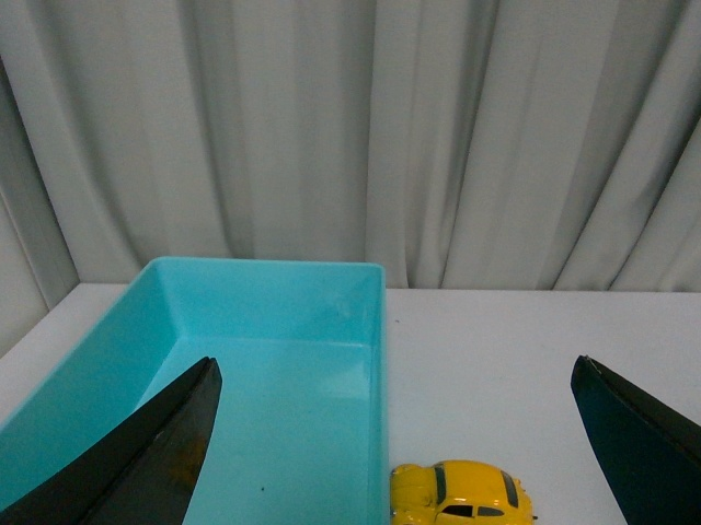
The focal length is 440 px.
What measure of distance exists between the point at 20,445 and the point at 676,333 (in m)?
0.66

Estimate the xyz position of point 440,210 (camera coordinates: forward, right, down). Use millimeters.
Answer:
(522, 108, -70)

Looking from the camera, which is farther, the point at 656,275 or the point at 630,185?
the point at 656,275

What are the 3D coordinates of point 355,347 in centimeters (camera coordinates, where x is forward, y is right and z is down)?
(49.0, 0.6, 8.8)

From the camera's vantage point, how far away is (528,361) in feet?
1.58

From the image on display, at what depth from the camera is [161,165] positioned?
1.589ft

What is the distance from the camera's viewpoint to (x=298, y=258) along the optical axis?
559mm

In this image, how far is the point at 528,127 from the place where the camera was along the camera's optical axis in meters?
0.46

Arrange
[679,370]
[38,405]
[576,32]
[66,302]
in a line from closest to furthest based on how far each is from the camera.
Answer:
[38,405]
[576,32]
[679,370]
[66,302]

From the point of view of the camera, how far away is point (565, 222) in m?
0.54

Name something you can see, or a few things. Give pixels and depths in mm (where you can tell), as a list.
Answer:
- turquoise bin (378, 328)
- yellow beetle toy (463, 494): 301 mm

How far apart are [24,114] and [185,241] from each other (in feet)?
0.69

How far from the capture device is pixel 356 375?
1.486 ft

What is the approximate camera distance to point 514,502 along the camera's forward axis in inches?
11.96

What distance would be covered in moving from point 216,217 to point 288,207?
0.09 metres

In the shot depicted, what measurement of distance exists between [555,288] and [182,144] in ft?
1.67

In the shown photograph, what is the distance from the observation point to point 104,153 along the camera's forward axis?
500 millimetres

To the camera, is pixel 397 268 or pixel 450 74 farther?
pixel 397 268
